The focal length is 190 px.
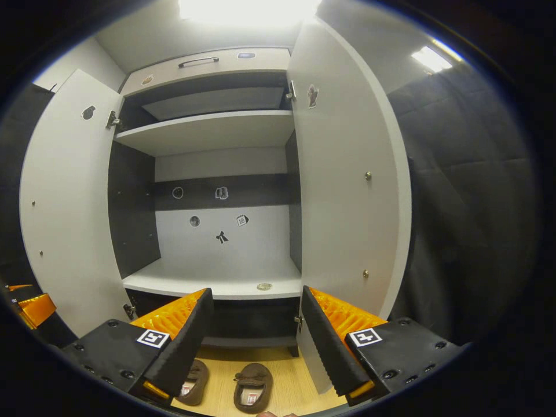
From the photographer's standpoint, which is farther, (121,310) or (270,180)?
(270,180)

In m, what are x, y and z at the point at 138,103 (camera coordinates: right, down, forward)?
(-0.445, -0.409, 0.384)

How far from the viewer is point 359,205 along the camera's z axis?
156 millimetres

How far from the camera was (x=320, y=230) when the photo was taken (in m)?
0.260

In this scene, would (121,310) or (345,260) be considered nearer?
(345,260)

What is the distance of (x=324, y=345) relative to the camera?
78 millimetres

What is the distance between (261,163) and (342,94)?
516mm

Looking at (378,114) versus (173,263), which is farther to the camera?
(173,263)

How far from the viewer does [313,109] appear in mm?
239

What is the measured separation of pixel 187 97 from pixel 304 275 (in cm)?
66.0

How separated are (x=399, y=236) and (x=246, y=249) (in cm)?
58.7

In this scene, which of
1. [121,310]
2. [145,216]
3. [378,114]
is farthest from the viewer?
[145,216]

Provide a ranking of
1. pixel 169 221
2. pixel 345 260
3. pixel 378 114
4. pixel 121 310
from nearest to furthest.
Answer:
pixel 378 114
pixel 345 260
pixel 121 310
pixel 169 221

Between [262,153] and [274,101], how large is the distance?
227 millimetres

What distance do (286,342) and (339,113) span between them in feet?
1.819

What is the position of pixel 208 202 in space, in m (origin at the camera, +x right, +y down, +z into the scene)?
(-0.247, -0.023, 0.624)

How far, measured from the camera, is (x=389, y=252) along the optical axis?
113 mm

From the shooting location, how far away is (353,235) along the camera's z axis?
0.167 m

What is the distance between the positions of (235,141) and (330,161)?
43.9 cm

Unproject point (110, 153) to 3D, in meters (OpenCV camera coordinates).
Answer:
(-0.432, -0.171, 0.314)

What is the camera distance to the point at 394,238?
109mm

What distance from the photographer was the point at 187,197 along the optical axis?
614 millimetres

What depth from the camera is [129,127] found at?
37.7 cm
